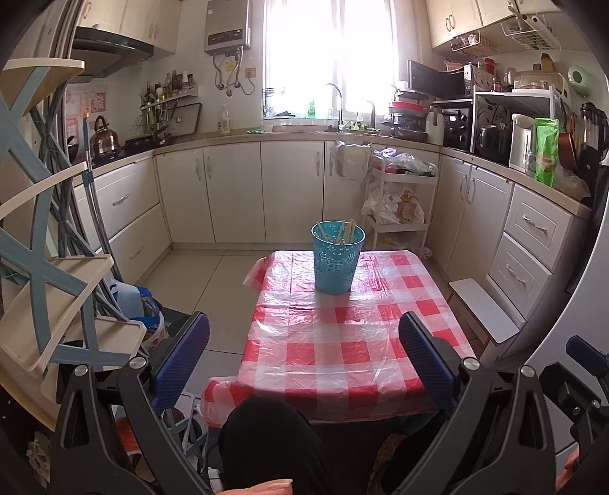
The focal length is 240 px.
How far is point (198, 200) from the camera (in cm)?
142.9
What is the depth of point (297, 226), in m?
1.519
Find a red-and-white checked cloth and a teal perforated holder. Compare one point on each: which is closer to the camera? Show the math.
Red-and-white checked cloth: pixel (339, 343), depth ≈ 46.1 cm
Teal perforated holder: pixel (338, 263), depth ≈ 54.5 cm
Compare the depths: 46.1 < 54.5
Closer to the camera: red-and-white checked cloth
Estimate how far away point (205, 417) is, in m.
0.377
